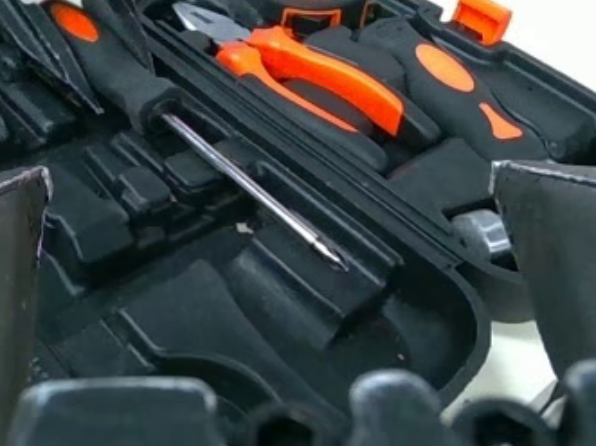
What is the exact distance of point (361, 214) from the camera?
24.2cm

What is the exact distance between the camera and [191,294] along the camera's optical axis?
214mm

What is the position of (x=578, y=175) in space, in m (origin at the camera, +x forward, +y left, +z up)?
(0.084, -0.032, 0.006)

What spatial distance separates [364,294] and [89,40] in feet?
0.49

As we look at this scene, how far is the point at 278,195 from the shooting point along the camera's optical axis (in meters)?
0.25

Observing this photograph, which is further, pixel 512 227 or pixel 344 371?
pixel 344 371

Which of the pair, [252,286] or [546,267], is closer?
[546,267]

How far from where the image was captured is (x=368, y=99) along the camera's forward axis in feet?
0.96

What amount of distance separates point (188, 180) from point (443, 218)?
0.09 meters

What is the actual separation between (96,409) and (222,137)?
8.81 inches

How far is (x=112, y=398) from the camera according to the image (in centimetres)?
5.0

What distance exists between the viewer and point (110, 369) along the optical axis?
0.20 metres

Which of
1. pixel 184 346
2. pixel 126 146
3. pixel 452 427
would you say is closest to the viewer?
pixel 452 427

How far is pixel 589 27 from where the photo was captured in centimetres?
44.5

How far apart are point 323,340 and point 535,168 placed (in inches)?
5.29

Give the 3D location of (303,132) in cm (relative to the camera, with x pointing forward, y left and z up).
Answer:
(26.6, -0.2, 3.4)

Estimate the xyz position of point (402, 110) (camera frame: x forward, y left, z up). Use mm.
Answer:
(289, -41, 46)

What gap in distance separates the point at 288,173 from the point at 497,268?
2.99 inches

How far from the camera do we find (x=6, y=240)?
0.08m

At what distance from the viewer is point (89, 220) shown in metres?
0.23

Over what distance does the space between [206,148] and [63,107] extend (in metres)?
0.06

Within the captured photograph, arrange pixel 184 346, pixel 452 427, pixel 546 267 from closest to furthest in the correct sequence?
1. pixel 452 427
2. pixel 546 267
3. pixel 184 346

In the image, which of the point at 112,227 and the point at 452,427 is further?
the point at 112,227
